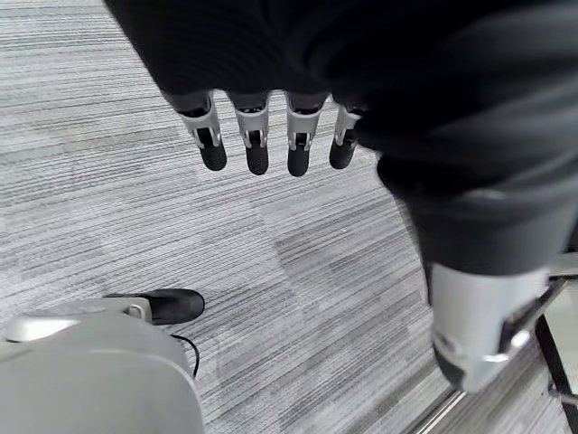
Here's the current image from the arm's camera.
1. is the camera less than 35 centimeters away from the point at <40, 62>
1: No 2: Yes
1
2. 10 centimeters — is the point at <204, 27> closer than that to the camera?
1: Yes 2: No
1
3. Does the point at <150, 220> fall at a range of less than 40 centimeters from the camera?
1: Yes 2: No
2
4. Say how far the point at <204, 27> is from the point at <516, 388>.
1: 287.9 centimeters 2: 192.6 centimeters 3: 86.2 centimeters 4: 128.8 centimeters
4
5. In three-dimensional space, how far apart are the point at <40, 62> and the point at <150, 220>?
1: 22.3 centimeters 2: 37.8 centimeters 3: 13.2 centimeters
2
6. Let me know the depth of the point at <217, 321>.
1: 14.2 centimeters 2: 29.2 centimeters 3: 60.1 centimeters 4: 6.9 centimeters
3
7. Along the viewing direction, how far away is the point at <516, 388>?
1: 94.3 centimeters 2: 48.6 centimeters
1
8. How far into the scene is the point at <81, 183>, counting from the camera?
1: 55.1 centimeters 2: 110.4 centimeters
1
